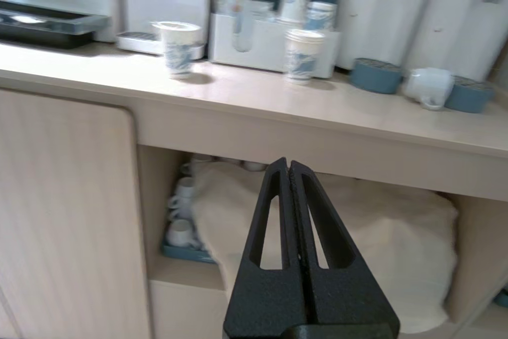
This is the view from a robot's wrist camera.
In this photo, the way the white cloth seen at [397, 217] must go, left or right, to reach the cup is left.
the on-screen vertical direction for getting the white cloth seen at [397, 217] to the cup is up
